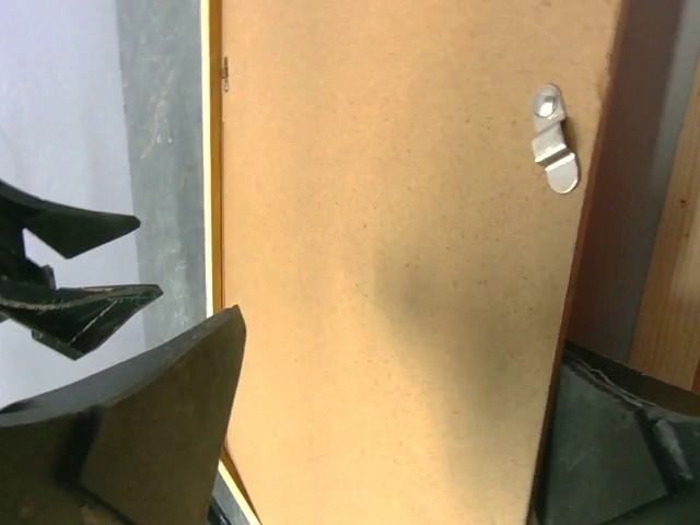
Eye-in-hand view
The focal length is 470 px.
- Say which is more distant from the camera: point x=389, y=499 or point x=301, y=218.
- point x=301, y=218
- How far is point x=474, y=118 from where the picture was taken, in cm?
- 11.7 cm
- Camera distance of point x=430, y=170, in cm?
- 13.6 cm
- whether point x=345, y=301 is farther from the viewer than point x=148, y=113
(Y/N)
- N
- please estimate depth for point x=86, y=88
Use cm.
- 72.3 cm
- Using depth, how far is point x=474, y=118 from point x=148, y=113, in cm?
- 54.8 cm
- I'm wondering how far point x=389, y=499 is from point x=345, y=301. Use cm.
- 7.6 cm
